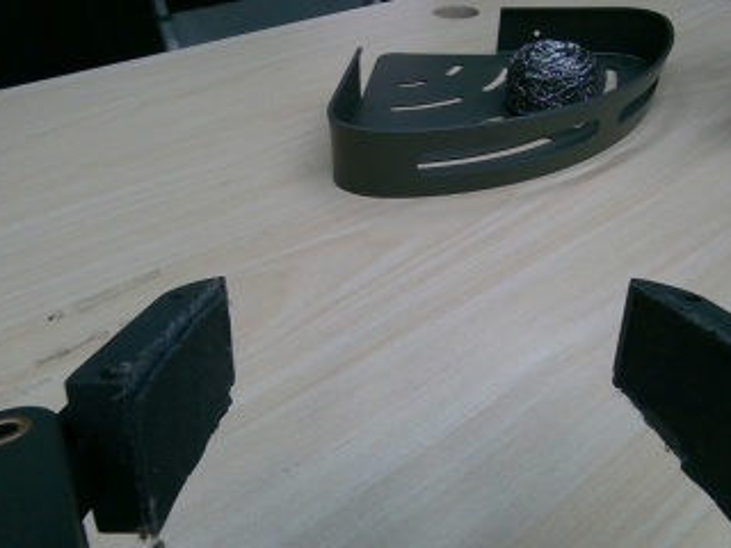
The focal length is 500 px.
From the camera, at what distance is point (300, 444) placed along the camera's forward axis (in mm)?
176

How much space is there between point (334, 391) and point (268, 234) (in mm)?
106

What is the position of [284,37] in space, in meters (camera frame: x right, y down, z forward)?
(-0.078, -0.228, 0.479)

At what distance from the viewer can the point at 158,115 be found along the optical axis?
1.227ft

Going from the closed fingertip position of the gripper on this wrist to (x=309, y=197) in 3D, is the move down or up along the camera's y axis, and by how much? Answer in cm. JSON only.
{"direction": "up", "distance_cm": 5.1}

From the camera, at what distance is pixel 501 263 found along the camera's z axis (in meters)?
0.24

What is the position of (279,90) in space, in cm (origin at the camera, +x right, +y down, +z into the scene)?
(-6.7, -14.5, 39.4)

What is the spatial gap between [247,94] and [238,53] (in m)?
0.09

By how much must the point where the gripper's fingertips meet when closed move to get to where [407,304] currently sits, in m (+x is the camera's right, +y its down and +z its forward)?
(0.006, 0.006, 0.107)

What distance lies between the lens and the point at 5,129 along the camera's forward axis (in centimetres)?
37.1

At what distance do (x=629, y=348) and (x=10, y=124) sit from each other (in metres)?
0.44

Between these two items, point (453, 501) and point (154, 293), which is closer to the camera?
point (453, 501)

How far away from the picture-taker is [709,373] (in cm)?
7.3

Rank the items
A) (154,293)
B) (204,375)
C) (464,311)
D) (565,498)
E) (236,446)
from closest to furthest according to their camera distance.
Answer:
(204,375)
(565,498)
(236,446)
(464,311)
(154,293)

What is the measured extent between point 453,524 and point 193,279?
0.526 feet

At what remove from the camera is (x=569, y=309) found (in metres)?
0.21

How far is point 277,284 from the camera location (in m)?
0.23

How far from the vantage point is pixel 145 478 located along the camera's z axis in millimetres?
68

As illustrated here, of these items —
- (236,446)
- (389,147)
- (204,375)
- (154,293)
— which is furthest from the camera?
(389,147)

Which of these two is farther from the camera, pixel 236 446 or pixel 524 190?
pixel 524 190

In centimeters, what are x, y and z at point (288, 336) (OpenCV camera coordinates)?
(-3.2, 2.7, 21.2)

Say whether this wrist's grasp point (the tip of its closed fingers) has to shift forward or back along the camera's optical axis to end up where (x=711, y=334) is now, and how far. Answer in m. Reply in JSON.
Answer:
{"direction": "back", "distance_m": 0.041}

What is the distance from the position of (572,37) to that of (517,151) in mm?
194

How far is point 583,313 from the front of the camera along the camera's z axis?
21.0cm

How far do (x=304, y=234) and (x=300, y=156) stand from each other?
79mm

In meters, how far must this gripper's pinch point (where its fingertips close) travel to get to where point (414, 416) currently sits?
0.08

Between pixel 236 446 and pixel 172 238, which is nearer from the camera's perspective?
pixel 236 446
